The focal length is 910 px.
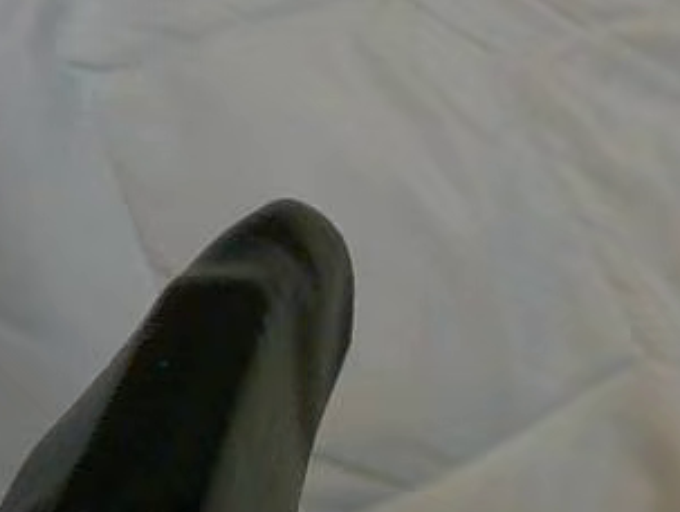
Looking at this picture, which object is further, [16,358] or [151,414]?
[16,358]

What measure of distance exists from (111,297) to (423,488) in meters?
0.079

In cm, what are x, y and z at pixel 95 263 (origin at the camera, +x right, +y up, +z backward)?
(-5.1, -0.1, -20.3)

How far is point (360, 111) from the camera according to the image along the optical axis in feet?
0.754

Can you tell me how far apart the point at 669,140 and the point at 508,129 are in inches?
2.20

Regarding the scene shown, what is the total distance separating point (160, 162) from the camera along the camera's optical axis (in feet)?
0.693

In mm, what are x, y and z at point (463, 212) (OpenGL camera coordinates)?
(31, 11, -228)

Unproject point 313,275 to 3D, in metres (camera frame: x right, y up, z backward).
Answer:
(-0.003, -0.002, -0.093)

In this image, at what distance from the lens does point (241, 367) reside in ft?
0.231

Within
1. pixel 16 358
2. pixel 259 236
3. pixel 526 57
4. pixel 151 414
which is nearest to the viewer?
pixel 151 414

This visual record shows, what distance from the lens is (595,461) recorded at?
8.54 inches

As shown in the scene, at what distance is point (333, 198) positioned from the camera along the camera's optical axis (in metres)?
0.219

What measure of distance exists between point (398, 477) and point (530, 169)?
0.086m

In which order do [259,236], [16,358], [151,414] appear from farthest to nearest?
1. [16,358]
2. [259,236]
3. [151,414]

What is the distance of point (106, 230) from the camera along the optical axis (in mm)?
205

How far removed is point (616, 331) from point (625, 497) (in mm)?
40

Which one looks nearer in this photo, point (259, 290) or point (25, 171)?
point (259, 290)

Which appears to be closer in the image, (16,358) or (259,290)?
(259,290)

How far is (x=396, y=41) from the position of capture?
0.242 meters

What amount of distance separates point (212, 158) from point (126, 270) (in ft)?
0.103

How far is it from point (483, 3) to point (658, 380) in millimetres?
118

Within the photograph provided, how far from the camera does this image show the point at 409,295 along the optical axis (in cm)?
21.6

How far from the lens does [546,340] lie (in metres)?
0.222
